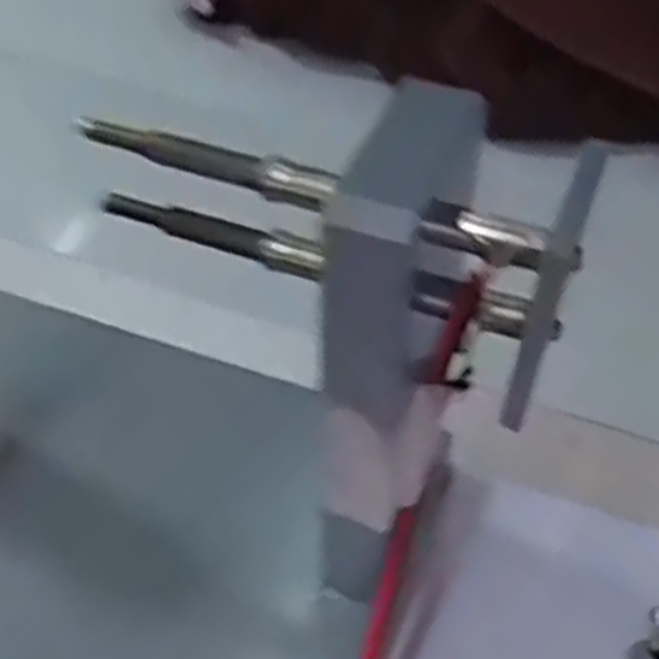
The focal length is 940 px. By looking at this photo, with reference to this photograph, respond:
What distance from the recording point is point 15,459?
158mm

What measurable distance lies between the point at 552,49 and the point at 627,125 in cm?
3.9

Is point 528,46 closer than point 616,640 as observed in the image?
No

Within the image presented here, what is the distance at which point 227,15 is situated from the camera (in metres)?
0.402

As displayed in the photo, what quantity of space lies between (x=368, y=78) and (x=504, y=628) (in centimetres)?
27.1

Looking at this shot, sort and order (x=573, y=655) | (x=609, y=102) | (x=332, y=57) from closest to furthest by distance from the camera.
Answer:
(x=573, y=655) < (x=609, y=102) < (x=332, y=57)

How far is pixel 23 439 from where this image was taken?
16.0 centimetres

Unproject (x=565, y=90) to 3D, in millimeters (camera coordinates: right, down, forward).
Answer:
(87, -88, 338)

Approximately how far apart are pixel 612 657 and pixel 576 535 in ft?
0.073

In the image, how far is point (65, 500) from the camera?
0.154 metres

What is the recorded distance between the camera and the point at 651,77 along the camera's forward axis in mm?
340

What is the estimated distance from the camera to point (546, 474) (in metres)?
0.171

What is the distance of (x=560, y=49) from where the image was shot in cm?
33.6

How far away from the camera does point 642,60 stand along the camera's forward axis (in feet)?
1.133

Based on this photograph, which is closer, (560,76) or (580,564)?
(580,564)

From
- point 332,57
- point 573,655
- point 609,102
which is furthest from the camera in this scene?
point 332,57

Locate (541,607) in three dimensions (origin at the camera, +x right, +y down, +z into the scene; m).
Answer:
(0.035, 0.045, 0.154)

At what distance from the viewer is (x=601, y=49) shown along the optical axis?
34.1 cm

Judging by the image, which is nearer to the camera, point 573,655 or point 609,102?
point 573,655

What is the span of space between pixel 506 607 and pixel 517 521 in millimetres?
17

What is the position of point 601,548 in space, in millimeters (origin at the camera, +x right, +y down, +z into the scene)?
(47, 38, 161)
